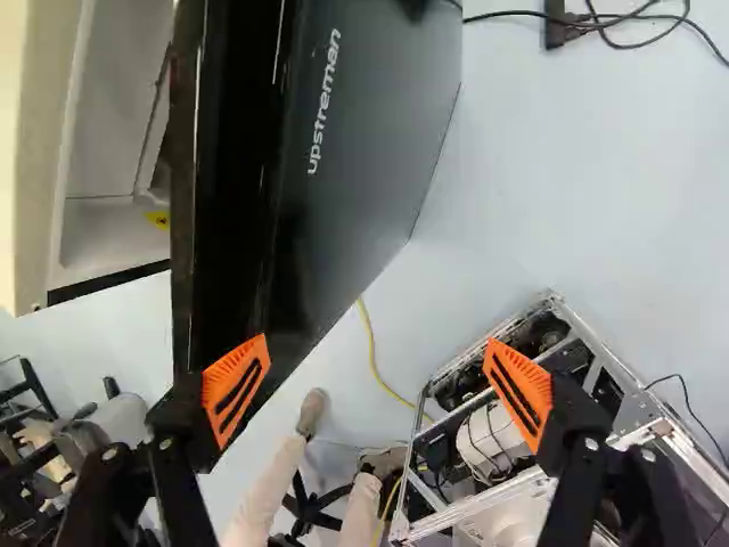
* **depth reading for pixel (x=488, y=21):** 67.6cm
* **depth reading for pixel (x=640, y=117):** 65.7cm
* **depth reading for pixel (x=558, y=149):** 72.0cm
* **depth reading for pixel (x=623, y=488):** 10.2cm
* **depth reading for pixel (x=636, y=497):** 9.5cm
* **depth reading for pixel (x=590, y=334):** 54.5cm
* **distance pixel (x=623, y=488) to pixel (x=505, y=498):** 42.5cm
